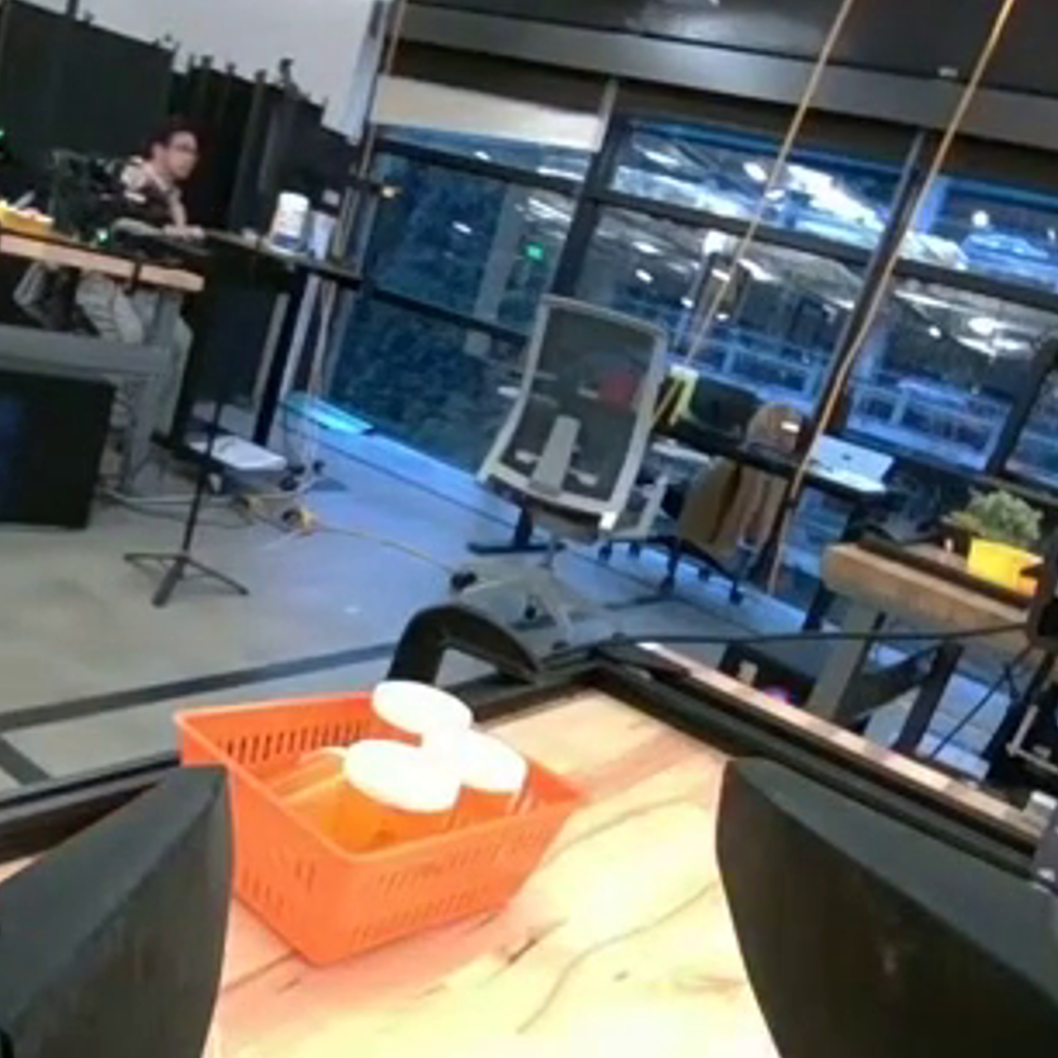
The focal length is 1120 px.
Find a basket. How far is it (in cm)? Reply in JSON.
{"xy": [344, 900], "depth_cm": 39.4}
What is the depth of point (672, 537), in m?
3.773
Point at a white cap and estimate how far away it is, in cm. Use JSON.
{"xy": [395, 769], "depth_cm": 42.8}
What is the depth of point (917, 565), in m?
1.939
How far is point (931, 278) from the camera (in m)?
3.942
